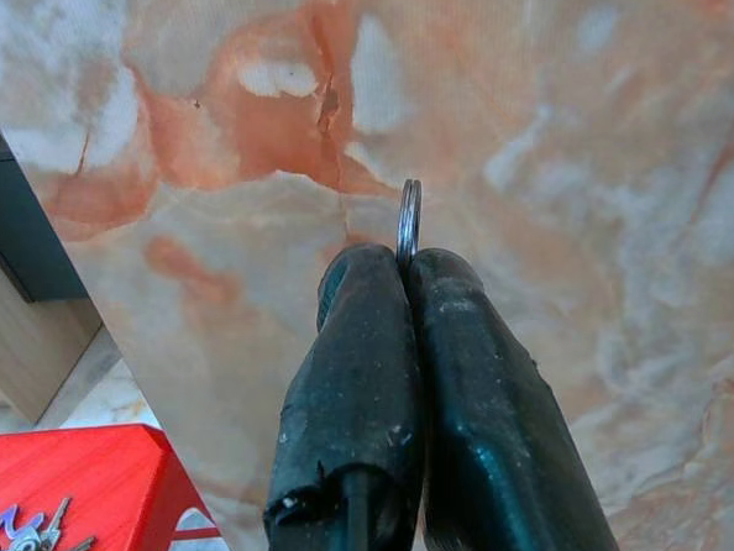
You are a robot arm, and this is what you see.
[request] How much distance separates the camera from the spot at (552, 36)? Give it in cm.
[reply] 14.8
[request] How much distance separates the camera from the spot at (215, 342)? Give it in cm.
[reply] 21.4
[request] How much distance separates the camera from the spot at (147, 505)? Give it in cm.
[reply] 45.8
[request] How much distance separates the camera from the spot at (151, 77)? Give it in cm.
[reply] 15.6
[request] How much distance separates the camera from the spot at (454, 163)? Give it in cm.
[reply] 17.1
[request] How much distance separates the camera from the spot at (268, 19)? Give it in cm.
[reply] 14.7
